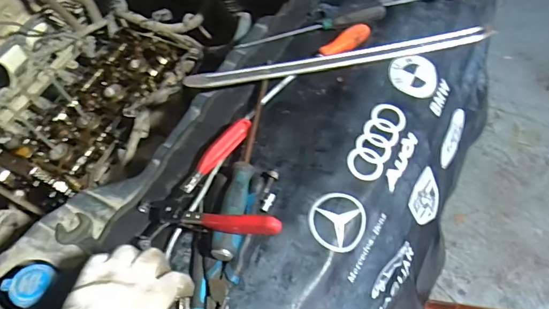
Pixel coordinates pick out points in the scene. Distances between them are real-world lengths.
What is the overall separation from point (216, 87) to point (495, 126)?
5.063 feet

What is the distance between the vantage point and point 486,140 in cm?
167.8

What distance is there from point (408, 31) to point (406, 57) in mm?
55

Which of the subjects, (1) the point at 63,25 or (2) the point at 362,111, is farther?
(1) the point at 63,25

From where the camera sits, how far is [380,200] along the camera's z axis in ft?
1.838

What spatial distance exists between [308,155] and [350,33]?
0.723 ft

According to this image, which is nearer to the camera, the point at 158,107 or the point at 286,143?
the point at 286,143

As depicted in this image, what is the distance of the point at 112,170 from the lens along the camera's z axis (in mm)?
809

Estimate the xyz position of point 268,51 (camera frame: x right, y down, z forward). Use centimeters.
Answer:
(-1.0, -16.5, 67.1)

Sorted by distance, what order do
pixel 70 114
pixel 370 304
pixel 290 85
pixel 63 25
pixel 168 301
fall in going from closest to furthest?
pixel 168 301 < pixel 370 304 < pixel 290 85 < pixel 70 114 < pixel 63 25

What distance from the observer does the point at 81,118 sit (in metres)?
0.870

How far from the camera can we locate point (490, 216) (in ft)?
5.098

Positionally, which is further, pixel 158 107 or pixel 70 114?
pixel 70 114

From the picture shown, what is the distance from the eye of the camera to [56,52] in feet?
3.169

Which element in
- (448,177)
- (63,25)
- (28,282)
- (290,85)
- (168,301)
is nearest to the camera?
(168,301)

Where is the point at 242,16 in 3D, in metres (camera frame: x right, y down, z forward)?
(-0.066, -0.281, 0.849)

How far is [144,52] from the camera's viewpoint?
0.945 m

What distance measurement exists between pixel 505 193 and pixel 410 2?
3.849ft

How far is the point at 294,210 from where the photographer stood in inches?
20.74

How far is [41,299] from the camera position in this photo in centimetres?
49.7

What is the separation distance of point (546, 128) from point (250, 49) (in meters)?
1.643

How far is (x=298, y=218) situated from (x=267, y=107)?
0.589ft

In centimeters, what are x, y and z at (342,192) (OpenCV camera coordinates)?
(8.8, 4.9, 54.2)
